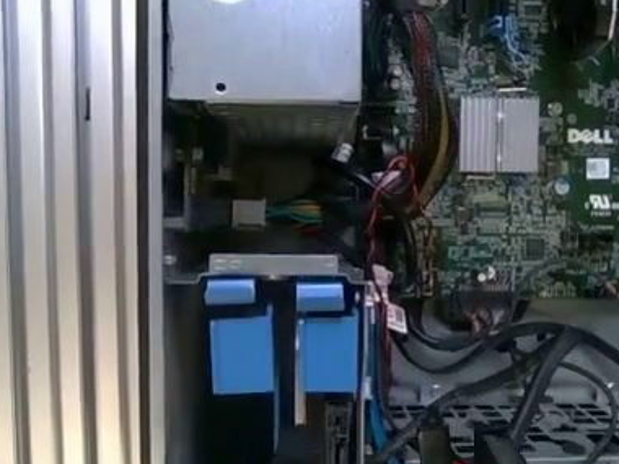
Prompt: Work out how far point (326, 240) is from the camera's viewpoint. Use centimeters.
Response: 30.8 cm

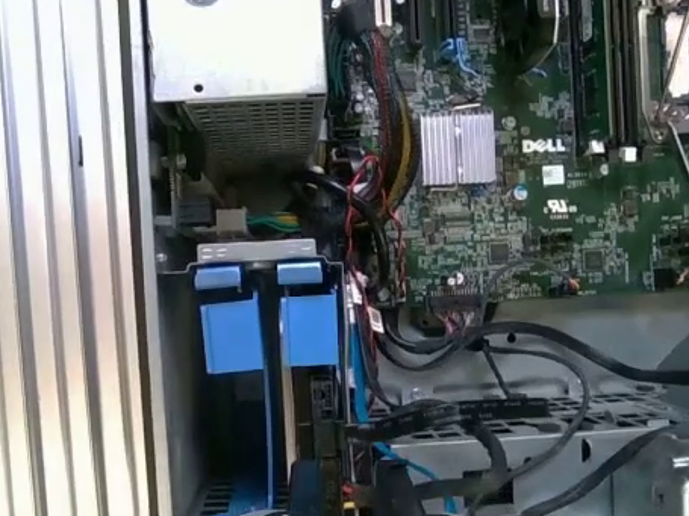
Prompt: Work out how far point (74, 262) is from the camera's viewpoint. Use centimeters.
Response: 36.4 cm

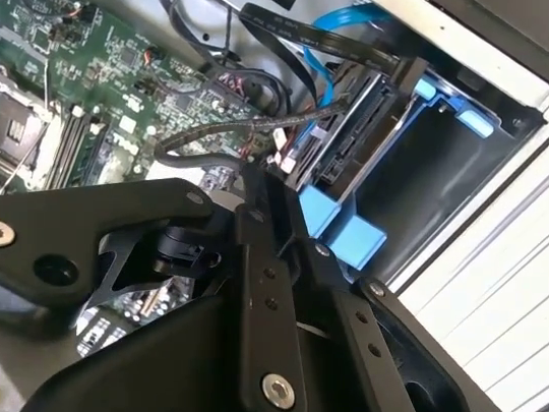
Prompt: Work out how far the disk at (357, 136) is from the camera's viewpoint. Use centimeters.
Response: 20.3 cm

